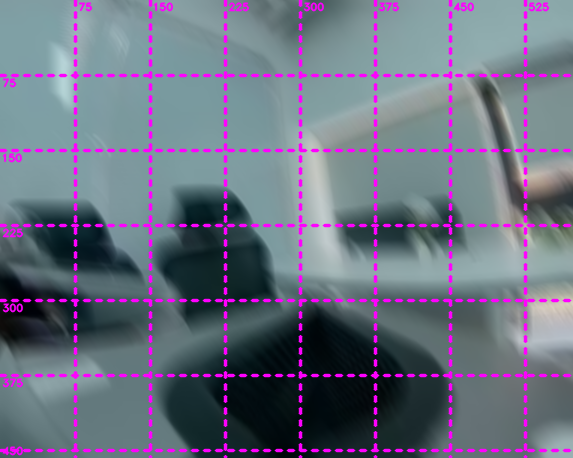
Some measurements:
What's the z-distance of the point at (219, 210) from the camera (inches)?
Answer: about 41.3 inches
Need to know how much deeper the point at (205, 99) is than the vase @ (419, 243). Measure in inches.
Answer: about 8.4 inches
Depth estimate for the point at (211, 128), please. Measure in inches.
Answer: about 52.3 inches
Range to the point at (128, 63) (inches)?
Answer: about 38.5 inches
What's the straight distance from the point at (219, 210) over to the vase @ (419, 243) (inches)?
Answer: about 38.1 inches
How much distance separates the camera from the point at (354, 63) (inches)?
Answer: about 56.0 inches
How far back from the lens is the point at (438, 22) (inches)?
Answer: about 37.2 inches
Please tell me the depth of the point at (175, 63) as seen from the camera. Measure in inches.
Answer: about 45.4 inches
